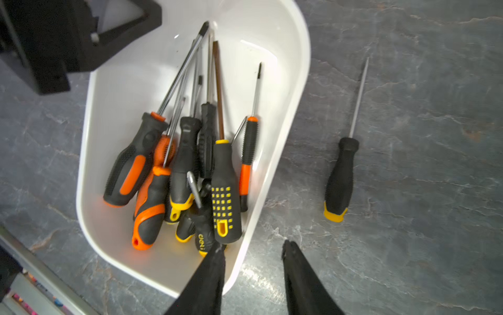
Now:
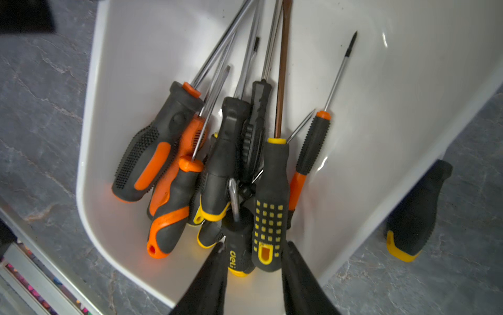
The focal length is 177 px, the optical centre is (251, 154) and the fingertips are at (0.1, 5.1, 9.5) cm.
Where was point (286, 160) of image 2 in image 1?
[231, 155]
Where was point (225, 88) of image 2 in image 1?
[184, 113]
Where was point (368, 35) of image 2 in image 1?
[271, 60]
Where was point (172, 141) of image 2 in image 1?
[146, 154]
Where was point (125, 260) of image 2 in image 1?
[116, 255]
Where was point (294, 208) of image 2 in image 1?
[246, 193]
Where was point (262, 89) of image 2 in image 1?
[206, 108]
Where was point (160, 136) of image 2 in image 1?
[136, 151]
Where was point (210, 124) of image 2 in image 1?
[175, 140]
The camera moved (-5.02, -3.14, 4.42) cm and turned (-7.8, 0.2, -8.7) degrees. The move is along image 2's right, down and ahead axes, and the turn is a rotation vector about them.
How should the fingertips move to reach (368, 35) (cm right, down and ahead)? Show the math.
In image 1: (271, 60)
Lens distortion: small
With the camera's turn undone = (271, 60) rotated by (7.8, -0.2, 8.7) degrees = (289, 31)
Disparity in x = 289 - 368 = -79 px
Pixels from centre = 289 - 251 = 38 px
Depth = (focal length * move right - pixels from centre * move ahead) / disparity = (177 * (-5.02) - 38 * 4.42) / (-79) = (-888.54 - 167.96) / (-79) = -1056.5 / (-79) = 13.4 cm
Right of the camera ~ 8.9 cm
Down from the camera ~ -8.4 cm
Offset = (right, down, depth) - fingertips = (8.9, -8.4, 13.4) - (0.1, 5.1, 9.5) = (8.8, -13.5, 3.9) cm
Between the fingers? no
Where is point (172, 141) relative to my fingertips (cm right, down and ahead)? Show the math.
In image 1: (146, 154)
Lens distortion: small
With the camera's turn undone = (146, 154) rotated by (7.8, -0.2, 8.7) degrees = (147, 114)
Disparity in y = 114 - 141 = -27 px
Pixels from centre = 114 - 154 = -40 px
Depth = (focal length * move down - pixels from centre * move ahead) / disparity = (177 * (-3.14) - (-40) * 4.42) / (-27) = (-555.78 - (-176.8)) / (-27) = -378.98 / (-27) = 14.0 cm
Right of the camera = (x - centre x) * depth / focal length = (172 - 251) * 14.0 / 177 = -6.2 cm
Down from the camera = (y - centre y) * depth / focal length = (141 - 154) * 14.0 / 177 = -1.0 cm
Offset = (right, down, depth) - fingertips = (-6.2, -1.0, 14.0) - (0.1, 5.1, 9.5) = (-6.3, -6.1, 4.5) cm
Between the fingers? no
